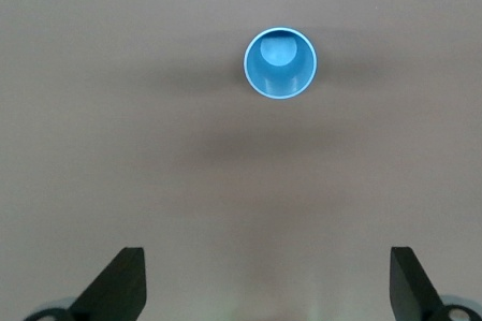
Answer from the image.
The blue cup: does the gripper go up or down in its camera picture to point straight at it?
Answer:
up
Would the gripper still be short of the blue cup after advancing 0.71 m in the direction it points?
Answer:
no
